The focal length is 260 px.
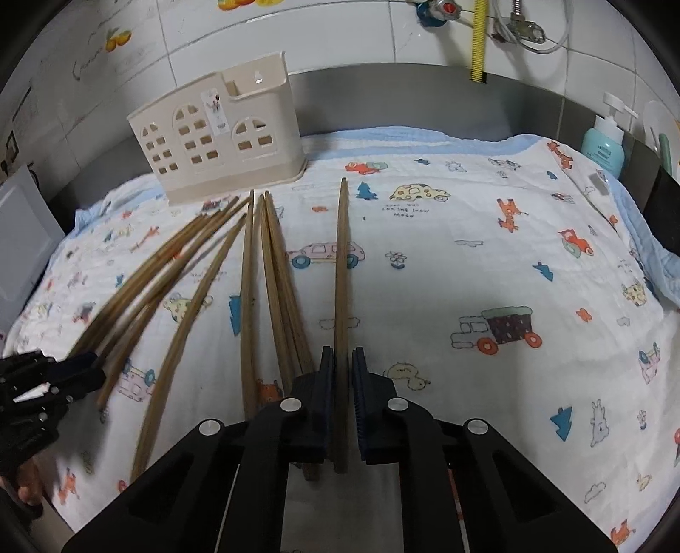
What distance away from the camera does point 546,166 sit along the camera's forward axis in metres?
0.236

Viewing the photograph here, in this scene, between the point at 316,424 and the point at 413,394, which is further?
the point at 413,394

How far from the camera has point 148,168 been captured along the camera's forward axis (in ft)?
1.085

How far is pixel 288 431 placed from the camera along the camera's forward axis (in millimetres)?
69

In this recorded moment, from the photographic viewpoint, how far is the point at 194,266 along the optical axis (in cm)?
19.3

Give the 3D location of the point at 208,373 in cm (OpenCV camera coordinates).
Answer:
(-7.6, 4.8, 13.2)

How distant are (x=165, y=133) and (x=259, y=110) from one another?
0.114 m

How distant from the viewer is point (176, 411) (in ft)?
0.383

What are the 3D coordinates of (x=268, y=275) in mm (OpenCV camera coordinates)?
(-47, -10, 168)

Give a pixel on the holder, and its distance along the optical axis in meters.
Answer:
[221,149], 0.223 meters

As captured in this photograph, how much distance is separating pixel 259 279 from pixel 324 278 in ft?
0.151

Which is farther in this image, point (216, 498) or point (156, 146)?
point (156, 146)

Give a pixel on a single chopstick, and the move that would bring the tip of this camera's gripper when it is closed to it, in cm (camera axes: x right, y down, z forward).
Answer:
(341,255), offset (0.0, -5.9, 4.4)

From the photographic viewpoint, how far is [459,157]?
26.3 centimetres

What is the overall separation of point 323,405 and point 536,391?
0.111 metres

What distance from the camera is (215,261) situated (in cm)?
18.5

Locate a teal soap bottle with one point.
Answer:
(603, 144)

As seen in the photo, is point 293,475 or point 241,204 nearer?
point 293,475

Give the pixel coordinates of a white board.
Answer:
(21, 243)

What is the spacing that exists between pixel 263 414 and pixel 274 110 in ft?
0.806

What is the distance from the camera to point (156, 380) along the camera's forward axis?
0.130m
